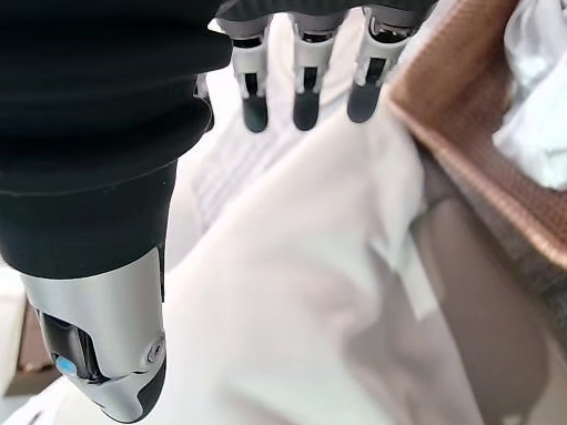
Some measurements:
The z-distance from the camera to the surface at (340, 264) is 12.1 inches.
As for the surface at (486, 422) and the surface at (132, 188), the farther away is the surface at (486, 422).
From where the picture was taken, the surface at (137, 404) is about 4.2 inches away.
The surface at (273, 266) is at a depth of 12.0 inches.
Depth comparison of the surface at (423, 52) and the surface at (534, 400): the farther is the surface at (423, 52).
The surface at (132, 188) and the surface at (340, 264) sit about 10.2 inches from each other.
